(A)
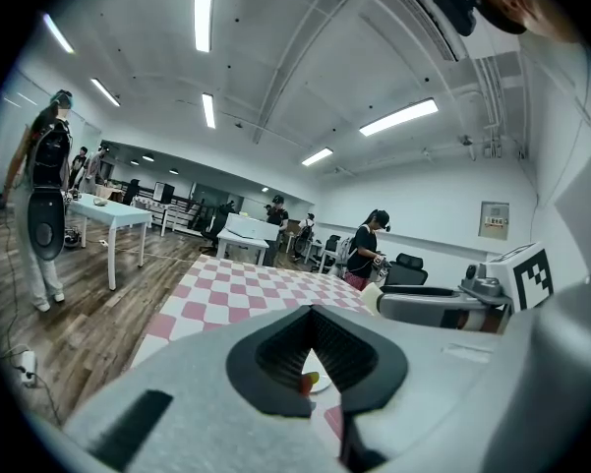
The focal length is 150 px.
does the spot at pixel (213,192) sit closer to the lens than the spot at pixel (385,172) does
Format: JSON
{"value": false}
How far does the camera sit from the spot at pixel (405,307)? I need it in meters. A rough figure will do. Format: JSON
{"value_m": 0.1}
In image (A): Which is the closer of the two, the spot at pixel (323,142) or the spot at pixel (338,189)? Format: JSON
{"value": "spot at pixel (323,142)"}
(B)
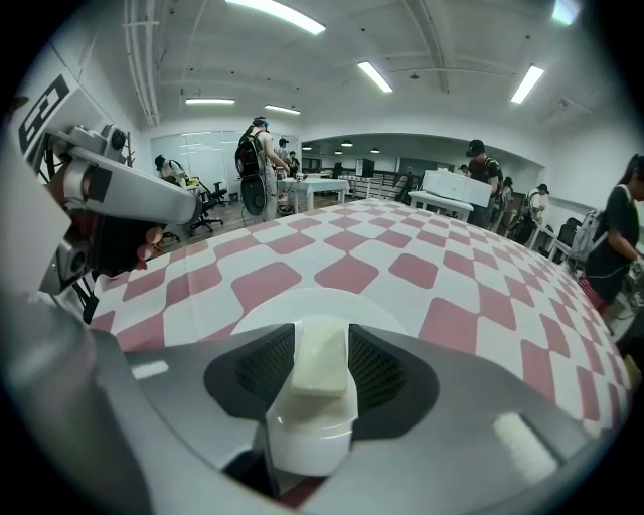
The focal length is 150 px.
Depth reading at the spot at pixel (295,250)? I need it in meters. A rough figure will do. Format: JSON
{"value_m": 0.3}
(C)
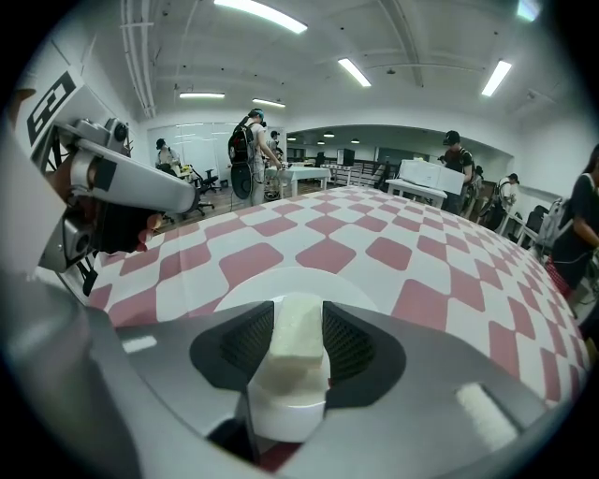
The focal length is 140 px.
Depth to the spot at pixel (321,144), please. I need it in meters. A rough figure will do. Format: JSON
{"value_m": 5.2}
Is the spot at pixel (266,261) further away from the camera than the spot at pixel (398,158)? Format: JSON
{"value": false}
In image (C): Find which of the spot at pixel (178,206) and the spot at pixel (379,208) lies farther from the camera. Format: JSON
{"value": "spot at pixel (379,208)"}
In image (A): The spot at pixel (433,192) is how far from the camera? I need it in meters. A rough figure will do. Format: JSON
{"value_m": 2.0}
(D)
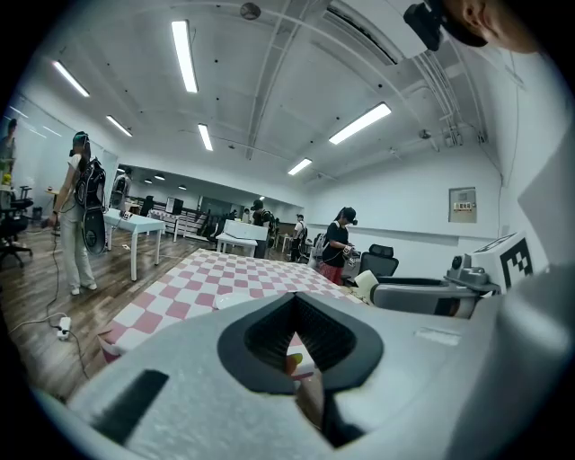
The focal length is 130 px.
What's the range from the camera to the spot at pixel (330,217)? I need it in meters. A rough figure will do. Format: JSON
{"value_m": 4.1}
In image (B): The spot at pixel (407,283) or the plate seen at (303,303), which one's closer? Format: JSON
{"value": "plate seen at (303,303)"}
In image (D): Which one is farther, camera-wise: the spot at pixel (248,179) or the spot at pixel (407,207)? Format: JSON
{"value": "spot at pixel (248,179)"}
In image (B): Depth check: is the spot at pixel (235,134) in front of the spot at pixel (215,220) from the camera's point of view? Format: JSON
{"value": false}
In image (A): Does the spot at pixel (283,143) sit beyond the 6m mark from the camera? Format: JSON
{"value": false}
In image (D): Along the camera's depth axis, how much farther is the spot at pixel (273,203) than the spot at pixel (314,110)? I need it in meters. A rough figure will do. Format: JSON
{"value_m": 4.1}
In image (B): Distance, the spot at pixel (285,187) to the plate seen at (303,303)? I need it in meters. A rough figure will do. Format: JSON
{"value_m": 2.0}
